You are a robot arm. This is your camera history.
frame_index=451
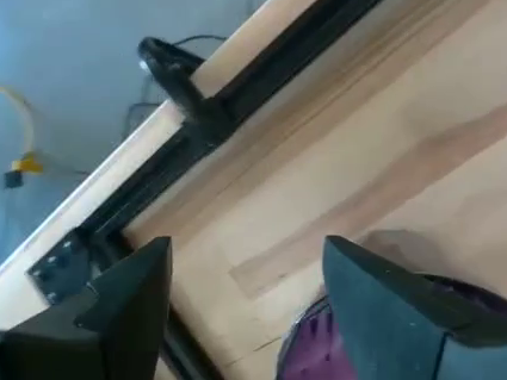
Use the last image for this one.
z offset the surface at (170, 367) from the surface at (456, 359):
0.204 meters
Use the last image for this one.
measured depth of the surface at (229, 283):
0.258 meters
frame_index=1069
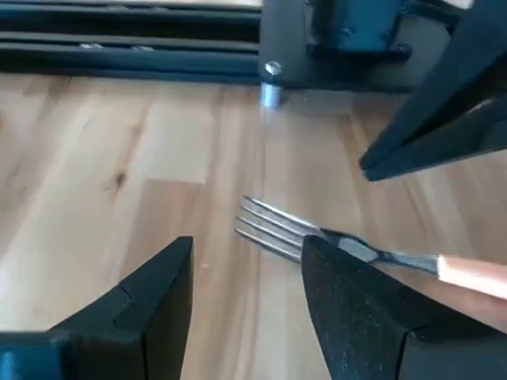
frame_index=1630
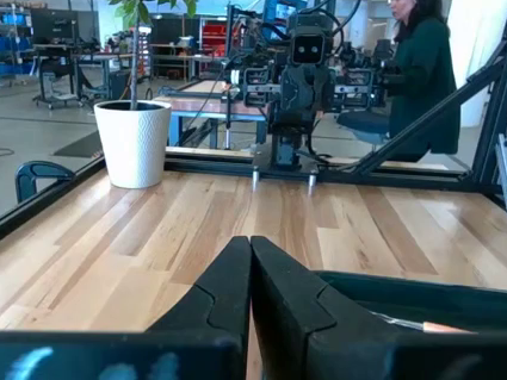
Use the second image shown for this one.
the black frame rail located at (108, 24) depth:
0.291 meters
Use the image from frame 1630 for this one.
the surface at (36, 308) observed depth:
0.360 meters
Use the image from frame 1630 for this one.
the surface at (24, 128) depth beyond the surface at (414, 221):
4.245 meters
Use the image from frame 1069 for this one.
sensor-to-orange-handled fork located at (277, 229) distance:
0.196 meters
